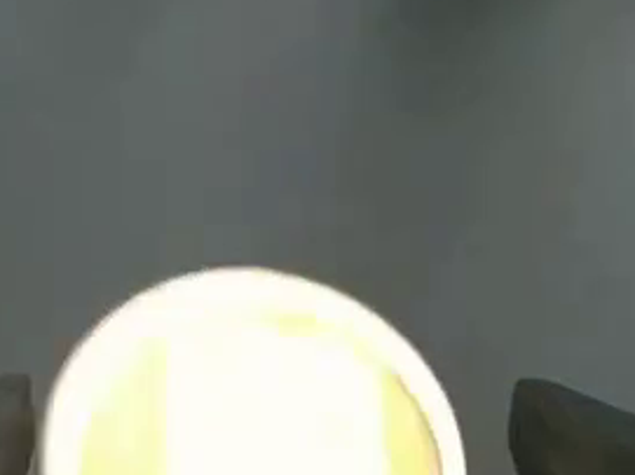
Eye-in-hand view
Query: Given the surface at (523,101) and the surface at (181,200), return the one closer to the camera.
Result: The surface at (181,200).
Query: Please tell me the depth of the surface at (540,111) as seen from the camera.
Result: Around 318 mm.
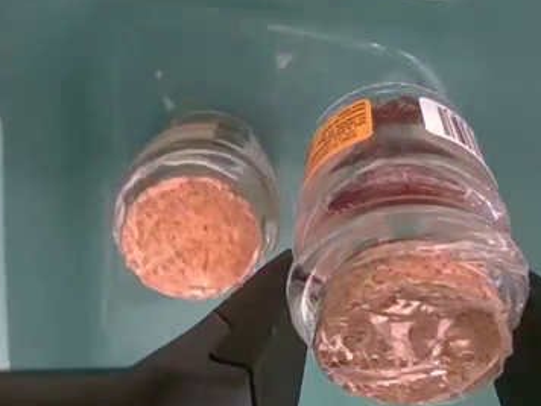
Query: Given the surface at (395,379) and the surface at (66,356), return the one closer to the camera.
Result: The surface at (395,379).
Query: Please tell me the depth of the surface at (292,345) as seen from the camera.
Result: Around 80 mm.
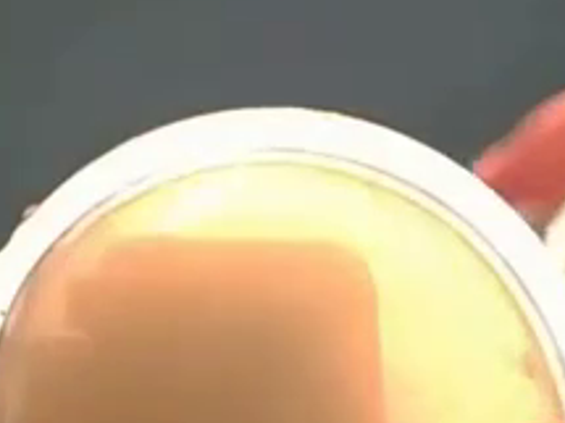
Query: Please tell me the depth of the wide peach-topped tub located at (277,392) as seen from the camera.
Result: Around 75 mm.
